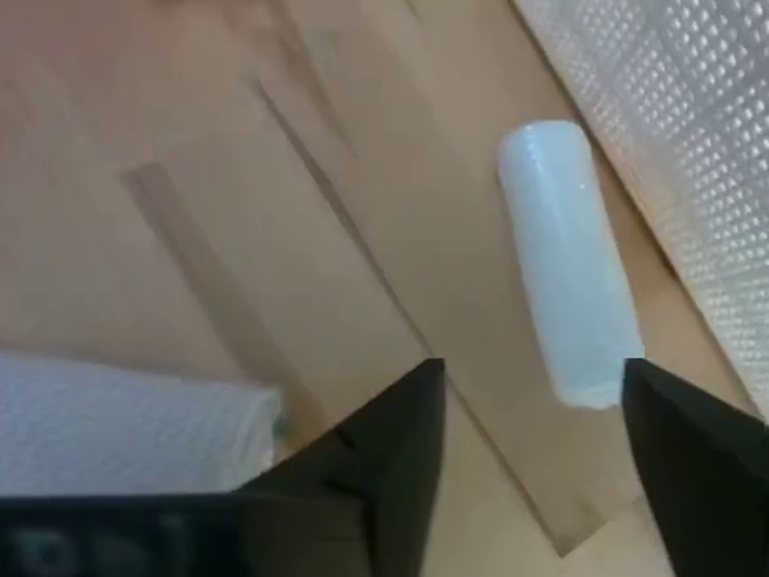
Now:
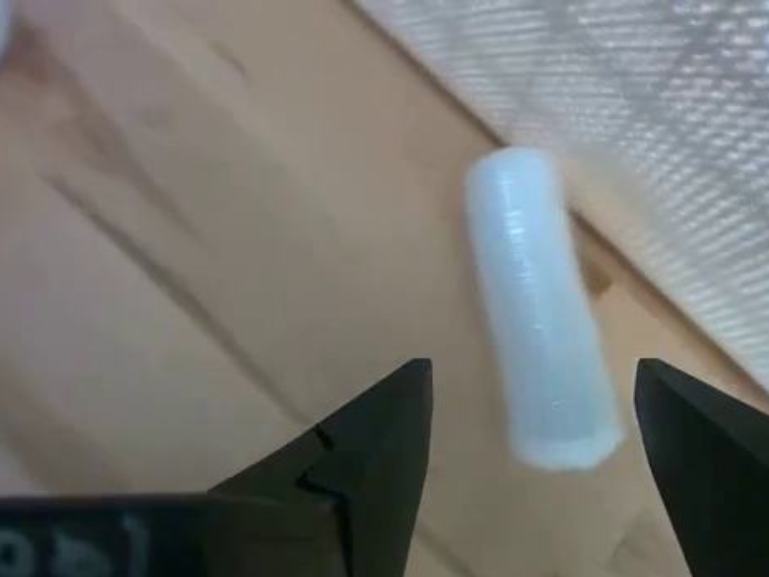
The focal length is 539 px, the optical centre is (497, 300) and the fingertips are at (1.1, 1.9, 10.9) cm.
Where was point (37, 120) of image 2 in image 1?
[244, 25]
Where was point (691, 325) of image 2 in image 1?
[705, 327]
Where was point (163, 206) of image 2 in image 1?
[329, 118]
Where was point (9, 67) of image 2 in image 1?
out of view
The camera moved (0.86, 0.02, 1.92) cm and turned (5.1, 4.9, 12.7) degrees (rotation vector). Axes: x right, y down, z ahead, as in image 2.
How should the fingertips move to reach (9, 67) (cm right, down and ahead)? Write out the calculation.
Same point in image 1: out of view, so can't triangulate
Estimated depth ≈ 13.2 cm
Right of the camera ≈ -12.1 cm
Down from the camera ≈ -5.8 cm
From the fingertips = (right, down, depth) - fingertips = (-12.1, -5.8, 13.2) - (1.1, 1.9, 10.9) = (-13.2, -7.7, 2.3) cm
If I closed now, would that point be between the fingertips? no
